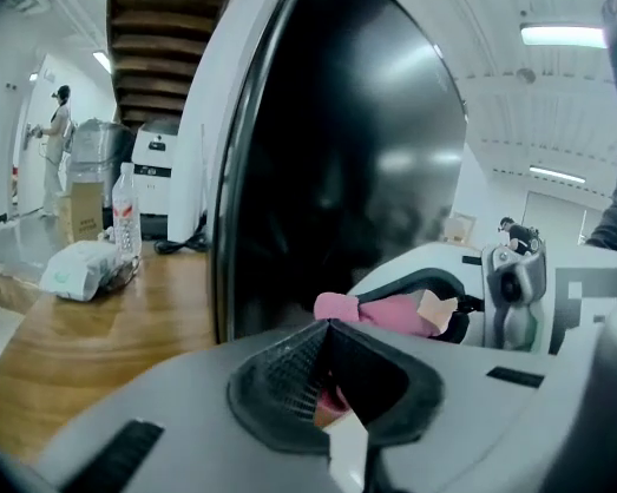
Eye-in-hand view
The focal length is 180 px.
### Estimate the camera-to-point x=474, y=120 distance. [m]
1.80 meters

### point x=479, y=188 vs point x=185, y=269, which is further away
Point x=479, y=188

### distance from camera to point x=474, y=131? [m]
2.03 meters

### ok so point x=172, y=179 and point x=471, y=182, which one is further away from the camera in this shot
Point x=471, y=182

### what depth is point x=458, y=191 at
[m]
4.21 meters

